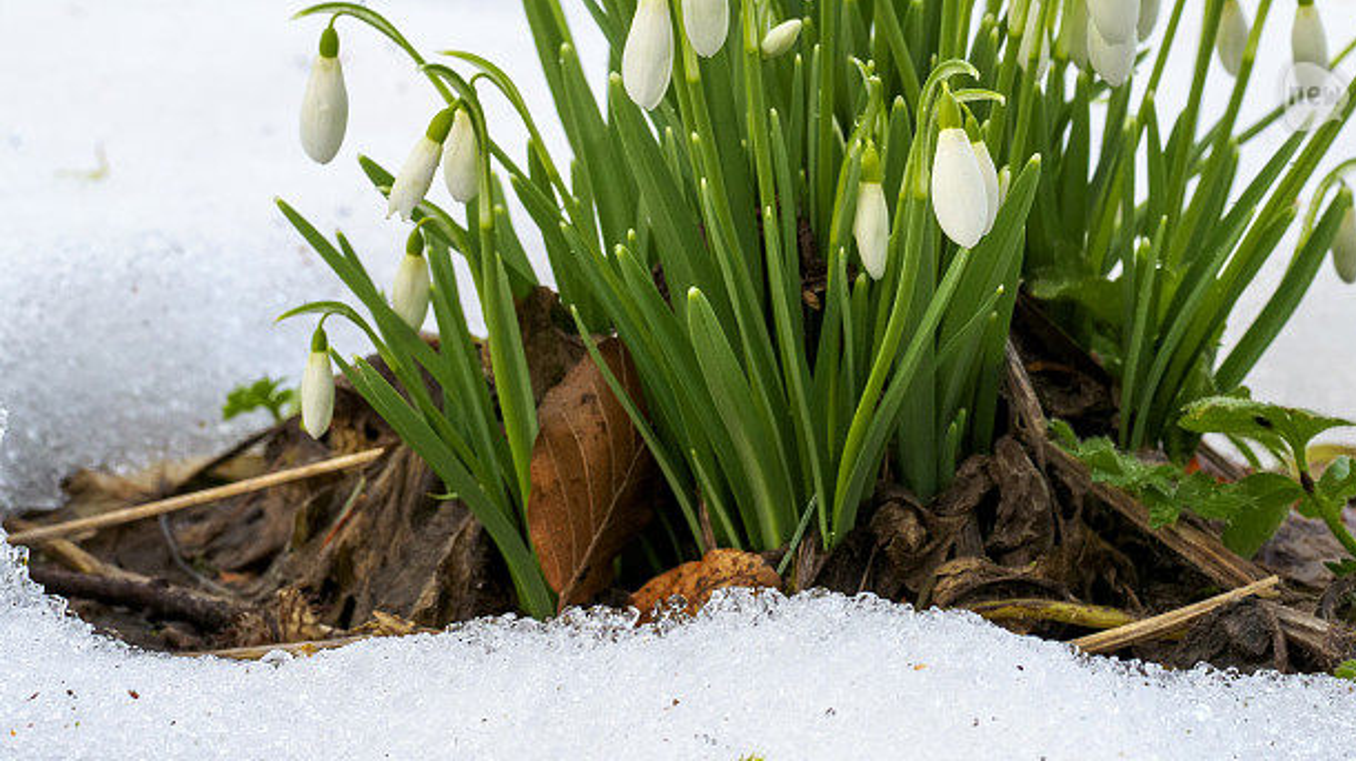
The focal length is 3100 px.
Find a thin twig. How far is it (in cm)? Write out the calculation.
Location: (1168, 620)
Opposite edges: (1075, 648), (1281, 580)
Apparent size = sqrt((1281 - 1075)^2 + (648 - 580)^2) = 217 px
True size ≈ 3.2 cm
Depth = focal length * true size / apparent size = 3100 * 3.2 / 217 = 45.7 cm
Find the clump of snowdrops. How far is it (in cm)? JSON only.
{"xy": [862, 105], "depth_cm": 46.1}
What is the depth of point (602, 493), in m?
0.457
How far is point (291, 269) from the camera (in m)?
0.565
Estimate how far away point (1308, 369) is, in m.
0.578
